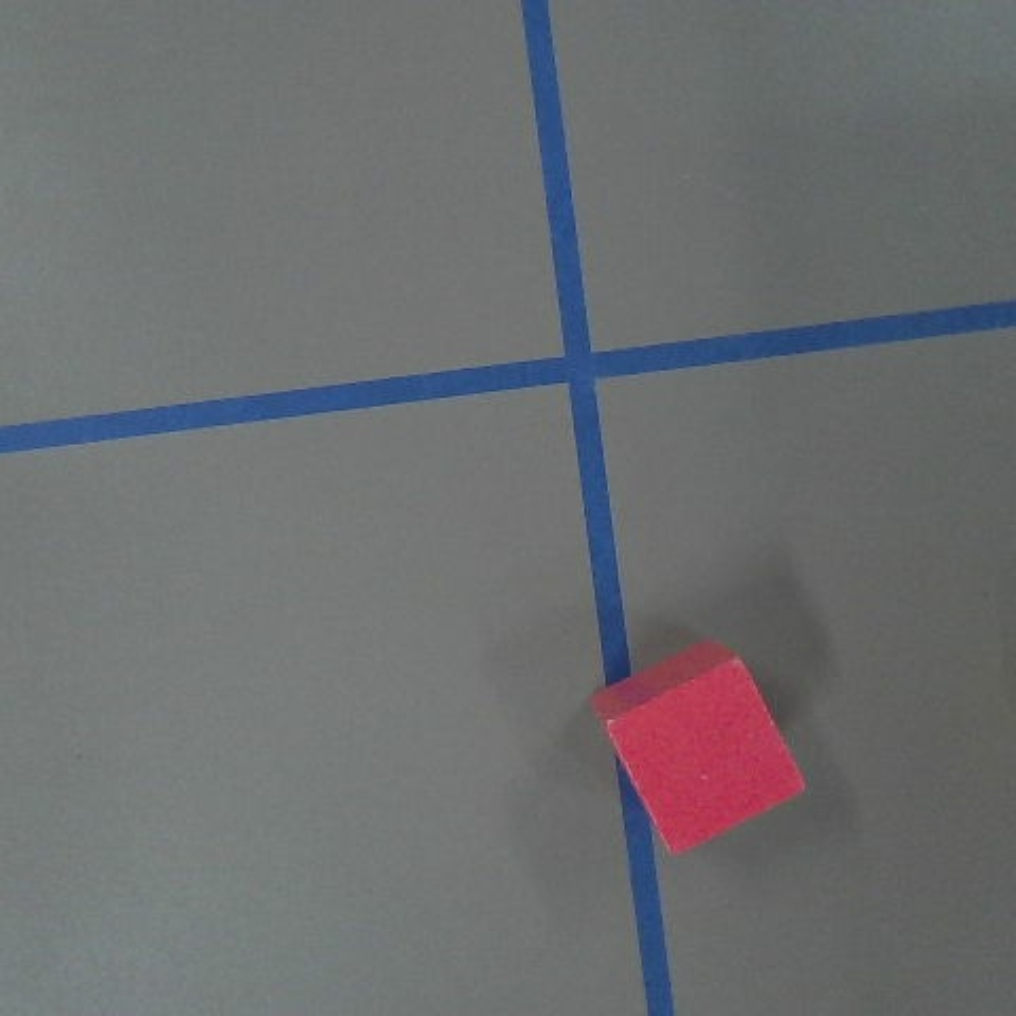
Prompt: Before I do anything, I need to know how wide the red block is.
1: 5.2 cm
2: 10.9 cm
3: 22.9 cm
Response: 1: 5.2 cm

Prompt: How much distance separates the camera from the red block?
1: 33.3 cm
2: 102.6 cm
3: 58.4 cm
Response: 1: 33.3 cm

